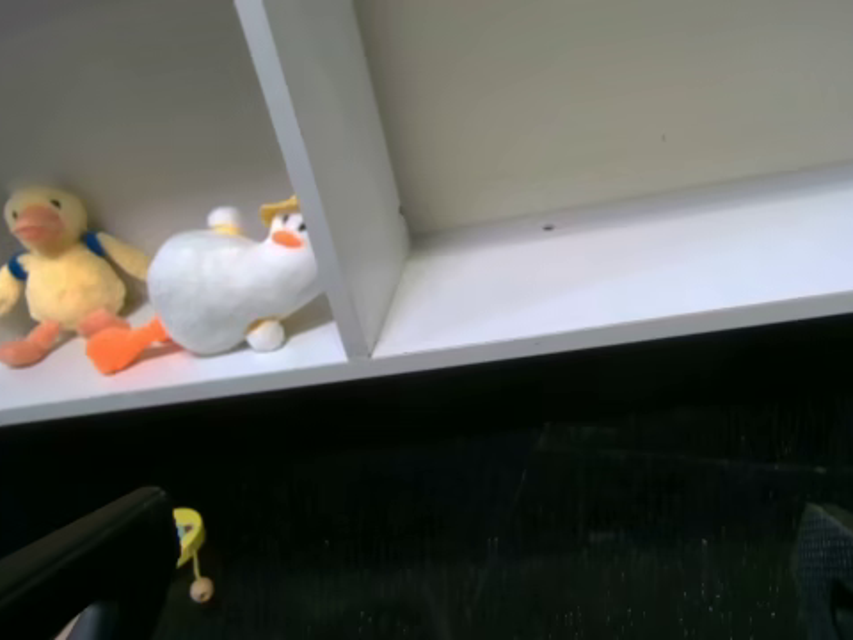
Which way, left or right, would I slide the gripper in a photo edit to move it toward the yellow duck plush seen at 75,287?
left
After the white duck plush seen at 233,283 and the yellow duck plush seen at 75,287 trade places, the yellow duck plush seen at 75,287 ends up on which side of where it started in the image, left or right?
right
